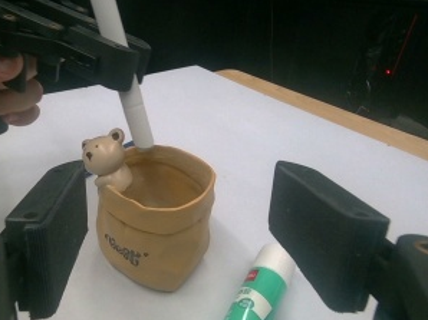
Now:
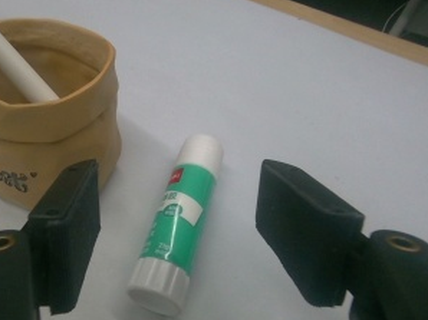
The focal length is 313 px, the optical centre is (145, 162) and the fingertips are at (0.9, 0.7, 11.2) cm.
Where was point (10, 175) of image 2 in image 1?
[129, 252]
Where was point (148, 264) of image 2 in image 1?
out of view
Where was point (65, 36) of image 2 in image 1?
[181, 159]
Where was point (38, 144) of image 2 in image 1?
[154, 234]
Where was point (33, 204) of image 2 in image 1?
[139, 277]
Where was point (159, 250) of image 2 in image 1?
out of view
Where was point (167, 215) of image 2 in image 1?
[240, 307]
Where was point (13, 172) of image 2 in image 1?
[132, 250]
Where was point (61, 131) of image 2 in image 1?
[172, 228]
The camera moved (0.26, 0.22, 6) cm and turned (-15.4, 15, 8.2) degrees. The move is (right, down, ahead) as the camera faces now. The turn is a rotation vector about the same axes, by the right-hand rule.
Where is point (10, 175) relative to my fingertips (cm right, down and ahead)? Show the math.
Same point in image 1: (129, 252)
Lens distortion: small
Corrected for the turn = (129, 252) rotated by (15.4, -15, -8.2) degrees = (53, 175)
Parallax in x = 53 − 10 = 43 px
Pixels from centre = 53 − 145 = -92 px
Depth = (focal length × move right − pixels from centre × move ahead) / parallax = (313 × 0.26 − (-92) × 6) / 43 = (81.38 − (-552)) / 43 = 633.38 / 43 = 14.7 cm
Right of the camera = (x − centre x) × depth / focal length = (10 − 145) × 14.7 / 313 = -6.3 cm
Down from the camera = (y − centre y) × depth / focal length = (175 − 162) × 14.7 / 313 = 0.6 cm
Offset = (right, down, depth) − fingertips = (-6.3, 0.6, 14.7) − (0.9, 0.7, 11.2) = (-7.2, -0.1, 3.5) cm
Would closing now pinch that exact spot? no
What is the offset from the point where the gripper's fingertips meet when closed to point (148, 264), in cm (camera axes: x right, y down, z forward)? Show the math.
Same point in image 1: out of view, so can't triangulate
Depth by eye ≈ 13.1 cm
Right of the camera = (x − centre x) × depth / focal length = (148 − 145) × 13.1 / 313 = 0.1 cm
Down from the camera = (y − centre y) × depth / focal length = (264 − 162) × 13.1 / 313 = 4.3 cm
Offset = (right, down, depth) − fingertips = (0.1, 4.3, 13.1) − (0.9, 0.7, 11.2) = (-0.8, 3.6, 1.9) cm
Would closing now pinch that exact spot? no
